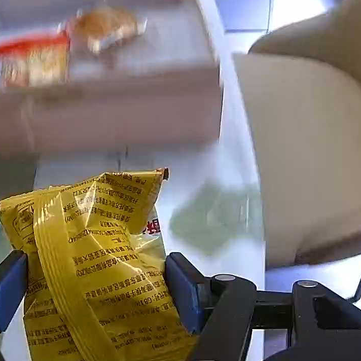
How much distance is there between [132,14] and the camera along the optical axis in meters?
0.304

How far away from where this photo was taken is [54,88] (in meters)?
0.199

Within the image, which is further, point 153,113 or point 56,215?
point 153,113

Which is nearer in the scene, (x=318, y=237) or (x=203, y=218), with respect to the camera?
(x=203, y=218)

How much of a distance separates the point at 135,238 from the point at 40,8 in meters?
0.312

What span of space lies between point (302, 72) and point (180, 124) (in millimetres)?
624

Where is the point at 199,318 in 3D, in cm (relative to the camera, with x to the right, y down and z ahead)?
(0.6, 3.5, 9.3)

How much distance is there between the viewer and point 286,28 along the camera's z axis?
76.8 cm

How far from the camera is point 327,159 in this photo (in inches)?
25.79

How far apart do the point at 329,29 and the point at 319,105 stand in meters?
0.169

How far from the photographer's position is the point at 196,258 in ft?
0.684

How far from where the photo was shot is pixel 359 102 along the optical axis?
72.3 centimetres

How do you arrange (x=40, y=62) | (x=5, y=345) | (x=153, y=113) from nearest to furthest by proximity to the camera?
(x=5, y=345) < (x=153, y=113) < (x=40, y=62)

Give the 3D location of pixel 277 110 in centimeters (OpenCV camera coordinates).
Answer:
(19.2, -13.3, 71.3)

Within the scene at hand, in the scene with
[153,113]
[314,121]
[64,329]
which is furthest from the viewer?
[314,121]

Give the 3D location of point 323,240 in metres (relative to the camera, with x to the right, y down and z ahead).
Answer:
(0.227, 0.091, 0.559)

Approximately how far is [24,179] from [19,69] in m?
0.096

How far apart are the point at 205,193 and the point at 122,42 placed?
6.34 inches

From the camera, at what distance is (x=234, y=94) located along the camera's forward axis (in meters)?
0.269

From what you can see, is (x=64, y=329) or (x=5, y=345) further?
(x=5, y=345)

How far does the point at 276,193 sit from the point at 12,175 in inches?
18.51

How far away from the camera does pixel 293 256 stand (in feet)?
1.939

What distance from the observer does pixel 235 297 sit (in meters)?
0.088
